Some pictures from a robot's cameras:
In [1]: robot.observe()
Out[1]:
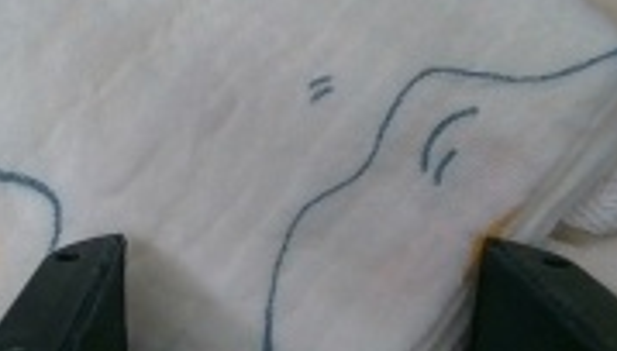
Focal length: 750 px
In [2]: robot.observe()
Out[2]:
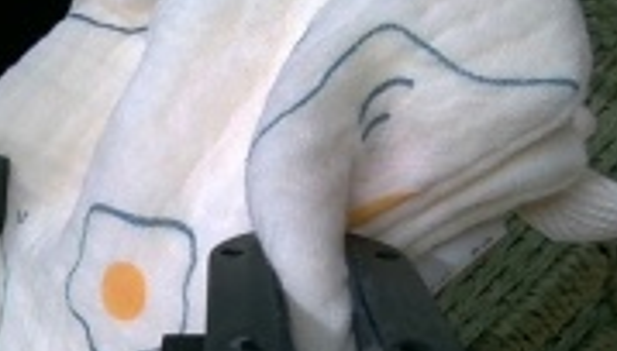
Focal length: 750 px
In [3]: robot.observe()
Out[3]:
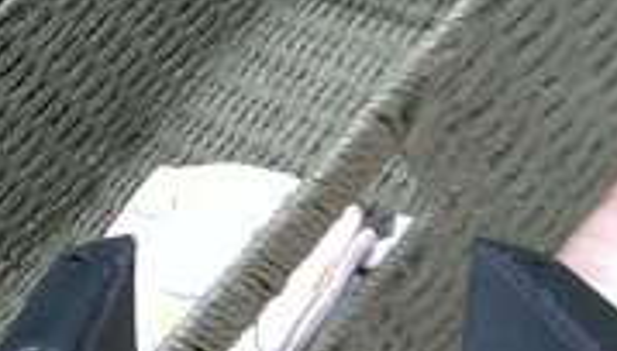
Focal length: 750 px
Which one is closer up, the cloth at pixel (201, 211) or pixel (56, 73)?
cloth at pixel (201, 211)
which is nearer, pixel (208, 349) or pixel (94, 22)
pixel (208, 349)
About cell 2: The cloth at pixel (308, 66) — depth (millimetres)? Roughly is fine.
104
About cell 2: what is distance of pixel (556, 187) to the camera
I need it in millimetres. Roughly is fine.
117
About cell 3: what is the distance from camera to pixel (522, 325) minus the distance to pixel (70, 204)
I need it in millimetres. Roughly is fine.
-351
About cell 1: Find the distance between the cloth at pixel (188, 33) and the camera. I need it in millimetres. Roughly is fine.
109
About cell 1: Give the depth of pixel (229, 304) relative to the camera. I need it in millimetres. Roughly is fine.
97
